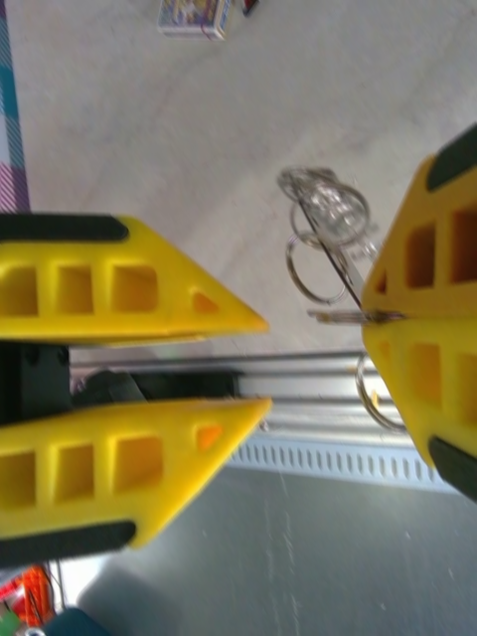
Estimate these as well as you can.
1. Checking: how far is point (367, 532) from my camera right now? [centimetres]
approx. 40.2 cm
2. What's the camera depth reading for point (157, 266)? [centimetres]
approx. 8.2 cm
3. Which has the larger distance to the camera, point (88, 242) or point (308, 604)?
point (308, 604)
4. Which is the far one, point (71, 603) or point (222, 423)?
point (71, 603)
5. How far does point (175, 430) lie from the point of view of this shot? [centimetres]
approx. 7.9 cm
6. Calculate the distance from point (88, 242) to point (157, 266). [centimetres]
approx. 1.5 cm
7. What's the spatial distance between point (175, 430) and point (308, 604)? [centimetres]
approx. 47.9 cm
